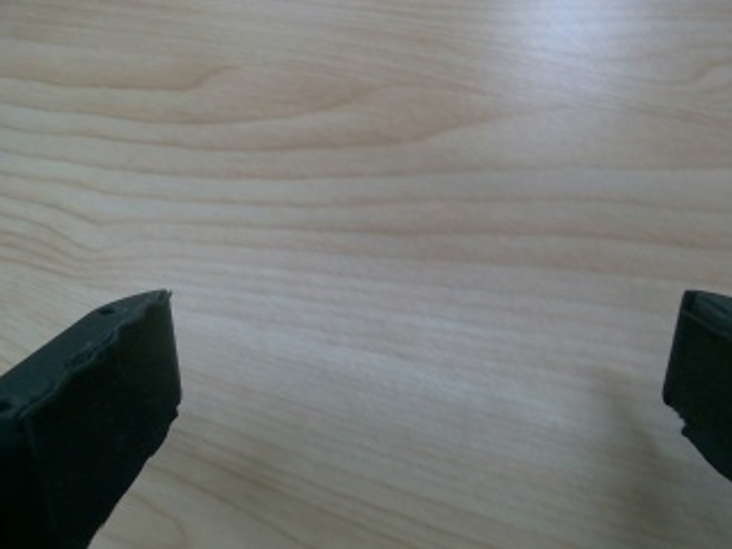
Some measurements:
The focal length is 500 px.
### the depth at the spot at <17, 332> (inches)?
approximately 5.1 inches

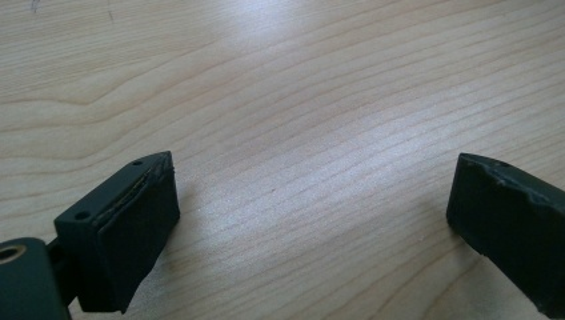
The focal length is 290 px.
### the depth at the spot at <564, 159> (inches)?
approximately 4.1 inches

